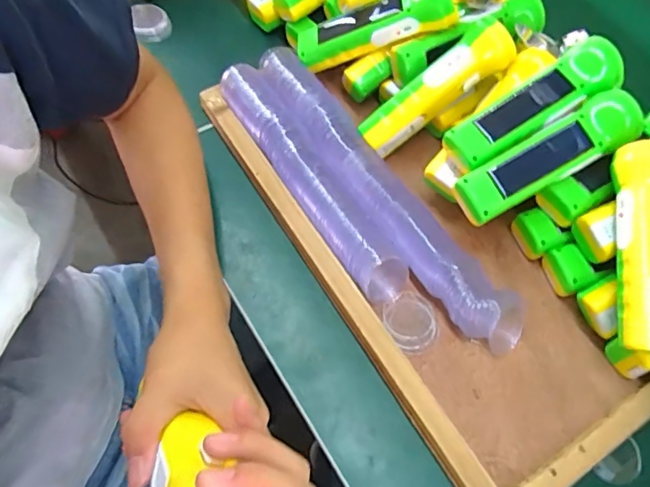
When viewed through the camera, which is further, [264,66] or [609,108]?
[264,66]

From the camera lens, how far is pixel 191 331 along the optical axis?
1.114 feet

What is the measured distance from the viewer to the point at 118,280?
0.581 metres

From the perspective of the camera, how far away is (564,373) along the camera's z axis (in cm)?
42.2

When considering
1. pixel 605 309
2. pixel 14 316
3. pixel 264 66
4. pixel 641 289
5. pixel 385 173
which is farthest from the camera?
pixel 264 66

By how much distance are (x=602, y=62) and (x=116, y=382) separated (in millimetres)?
538

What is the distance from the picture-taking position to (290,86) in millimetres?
525

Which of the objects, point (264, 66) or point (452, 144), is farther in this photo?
point (264, 66)

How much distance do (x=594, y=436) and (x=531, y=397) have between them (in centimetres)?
5.2

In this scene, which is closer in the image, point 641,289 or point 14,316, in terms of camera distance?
point 14,316

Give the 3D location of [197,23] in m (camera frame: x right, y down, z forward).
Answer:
(-0.150, -0.260, 0.609)

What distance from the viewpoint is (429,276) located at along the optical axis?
44.5 centimetres

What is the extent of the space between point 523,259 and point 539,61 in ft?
0.615

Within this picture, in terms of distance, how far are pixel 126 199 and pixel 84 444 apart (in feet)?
3.156

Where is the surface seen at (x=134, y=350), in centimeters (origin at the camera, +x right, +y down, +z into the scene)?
(-19.7, 11.1, 53.9)

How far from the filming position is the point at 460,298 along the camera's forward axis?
16.84 inches

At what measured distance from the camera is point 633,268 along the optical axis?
38.1 cm

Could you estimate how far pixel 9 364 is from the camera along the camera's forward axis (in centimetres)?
42.7

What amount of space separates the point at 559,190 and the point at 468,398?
0.640ft

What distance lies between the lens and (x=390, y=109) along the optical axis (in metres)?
0.484

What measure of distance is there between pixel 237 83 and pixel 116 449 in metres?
0.375

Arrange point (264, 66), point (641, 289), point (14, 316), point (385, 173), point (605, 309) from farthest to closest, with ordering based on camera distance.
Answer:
point (264, 66) > point (385, 173) > point (605, 309) > point (641, 289) > point (14, 316)

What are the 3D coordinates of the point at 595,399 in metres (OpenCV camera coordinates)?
(0.222, 0.128, 0.407)
